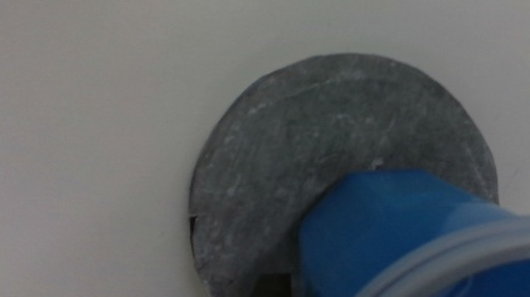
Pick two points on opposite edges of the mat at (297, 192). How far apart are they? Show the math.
Physical size ≈ 8.6 cm
Edges: (193, 259), (451, 94)
Size in the image = √((451 - 193)² + (259 - 94)²) = 306 px
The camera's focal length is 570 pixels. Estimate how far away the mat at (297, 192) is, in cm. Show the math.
Depth = focal length · physical size / size in the image = 570 · 8.6 / 306 = 16.0 cm
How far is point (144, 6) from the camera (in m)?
0.150
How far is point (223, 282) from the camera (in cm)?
16.1
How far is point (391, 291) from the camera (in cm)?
10.0
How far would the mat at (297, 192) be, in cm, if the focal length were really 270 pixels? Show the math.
Depth = focal length · physical size / size in the image = 270 · 8.6 / 306 = 7.6 cm
